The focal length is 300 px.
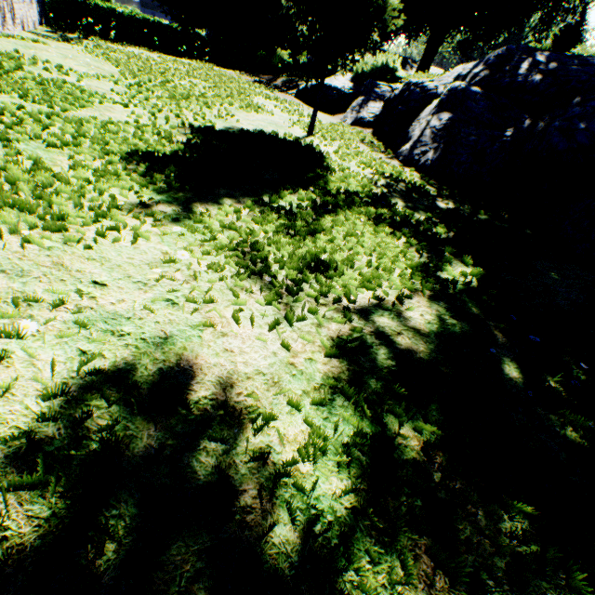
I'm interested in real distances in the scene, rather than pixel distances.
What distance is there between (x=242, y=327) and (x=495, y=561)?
166 cm

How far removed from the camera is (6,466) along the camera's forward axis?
1.08 meters

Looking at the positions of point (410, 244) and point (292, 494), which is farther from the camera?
point (410, 244)

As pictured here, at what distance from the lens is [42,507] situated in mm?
1036

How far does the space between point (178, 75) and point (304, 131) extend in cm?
607

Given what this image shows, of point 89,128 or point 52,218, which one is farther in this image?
point 89,128

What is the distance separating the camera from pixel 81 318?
65.2 inches

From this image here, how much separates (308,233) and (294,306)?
3.84 feet

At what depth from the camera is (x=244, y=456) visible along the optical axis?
4.43 ft

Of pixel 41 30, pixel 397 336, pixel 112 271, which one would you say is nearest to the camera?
pixel 112 271

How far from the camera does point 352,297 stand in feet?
8.23

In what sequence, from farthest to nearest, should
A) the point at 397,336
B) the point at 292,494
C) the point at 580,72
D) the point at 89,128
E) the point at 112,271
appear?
the point at 580,72 > the point at 89,128 > the point at 397,336 > the point at 112,271 > the point at 292,494

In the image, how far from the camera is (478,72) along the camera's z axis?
26.7 ft

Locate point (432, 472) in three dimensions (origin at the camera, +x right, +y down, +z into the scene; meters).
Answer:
(0.68, 0.88, 1.50)

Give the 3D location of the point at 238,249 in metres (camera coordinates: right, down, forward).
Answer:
(-0.52, -0.42, 2.63)

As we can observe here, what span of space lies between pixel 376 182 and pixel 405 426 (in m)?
4.66

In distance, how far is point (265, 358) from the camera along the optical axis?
1803 mm

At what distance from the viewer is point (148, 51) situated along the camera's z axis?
14289 mm

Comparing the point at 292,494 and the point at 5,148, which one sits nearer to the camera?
the point at 292,494

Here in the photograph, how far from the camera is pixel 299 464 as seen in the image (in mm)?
1384

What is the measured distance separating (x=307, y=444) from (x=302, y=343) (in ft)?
2.24

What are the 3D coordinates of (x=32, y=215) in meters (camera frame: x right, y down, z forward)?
(-1.89, -0.59, 2.12)

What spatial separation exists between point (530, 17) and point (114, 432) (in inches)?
2202
